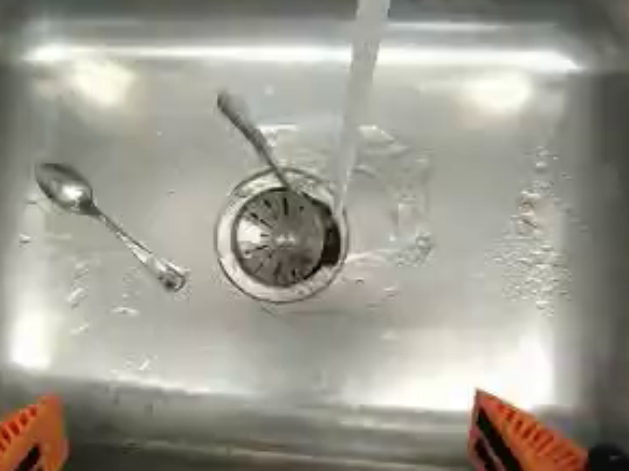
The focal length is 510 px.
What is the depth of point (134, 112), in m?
0.440
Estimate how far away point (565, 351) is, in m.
0.397
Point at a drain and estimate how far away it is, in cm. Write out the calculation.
Position in the image: (278, 235)
Edge pixels: (216, 236), (345, 236)
Size in the image = 345 - 216 = 129 px
Real size ≈ 11.0 cm
Distance from the camera = focal length * real size / size in the image = 510 * 11.0 / 129 = 43.5 cm
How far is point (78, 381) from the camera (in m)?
0.440
